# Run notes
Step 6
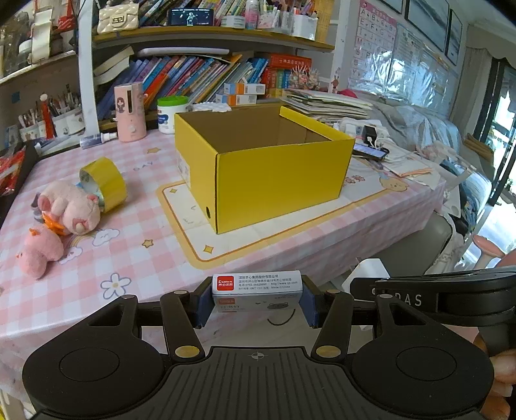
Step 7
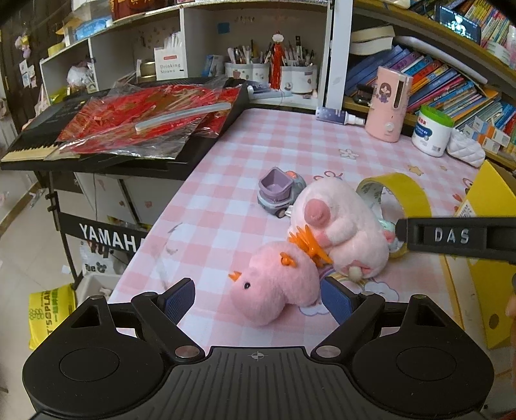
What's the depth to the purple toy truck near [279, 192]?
26.4 cm
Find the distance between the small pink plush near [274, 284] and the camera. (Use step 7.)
17.9 cm
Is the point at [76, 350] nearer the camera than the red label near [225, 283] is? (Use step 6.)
Yes
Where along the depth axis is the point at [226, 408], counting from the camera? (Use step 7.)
4.0 cm
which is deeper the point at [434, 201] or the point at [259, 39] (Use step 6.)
The point at [259, 39]
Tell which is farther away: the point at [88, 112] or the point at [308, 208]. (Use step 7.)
The point at [88, 112]
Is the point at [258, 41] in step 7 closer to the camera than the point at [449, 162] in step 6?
Yes
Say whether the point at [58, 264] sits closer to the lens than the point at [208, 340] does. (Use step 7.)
No
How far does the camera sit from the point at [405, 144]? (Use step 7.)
46.5 cm
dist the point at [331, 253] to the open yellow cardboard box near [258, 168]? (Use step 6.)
20.4 cm
